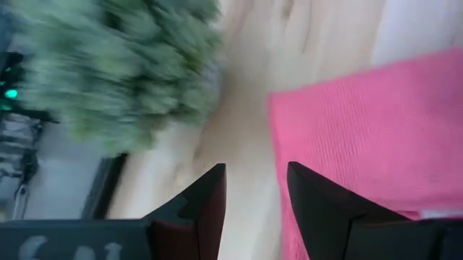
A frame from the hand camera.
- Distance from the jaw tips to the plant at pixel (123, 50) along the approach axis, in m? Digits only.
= 0.040
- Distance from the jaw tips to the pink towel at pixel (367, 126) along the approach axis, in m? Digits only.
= 0.062
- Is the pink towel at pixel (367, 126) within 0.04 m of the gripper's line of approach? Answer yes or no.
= No.
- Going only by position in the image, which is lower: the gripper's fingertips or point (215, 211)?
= Point (215, 211).
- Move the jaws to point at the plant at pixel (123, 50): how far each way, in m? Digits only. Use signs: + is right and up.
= (-0.071, 0.054)
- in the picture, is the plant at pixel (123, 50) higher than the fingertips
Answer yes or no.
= Yes.
